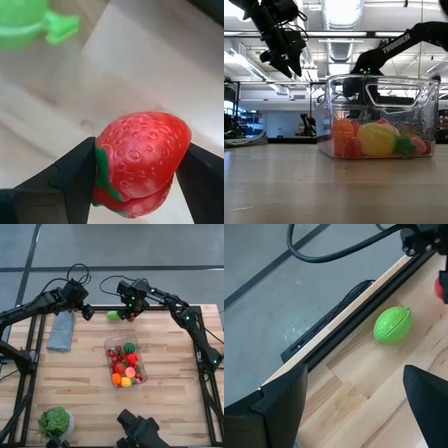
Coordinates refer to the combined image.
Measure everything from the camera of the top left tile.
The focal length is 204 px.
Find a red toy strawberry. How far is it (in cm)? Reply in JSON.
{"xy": [143, 155], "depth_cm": 8.0}
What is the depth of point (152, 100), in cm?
12.2
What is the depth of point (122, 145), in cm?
8.4
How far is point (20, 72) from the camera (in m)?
0.126
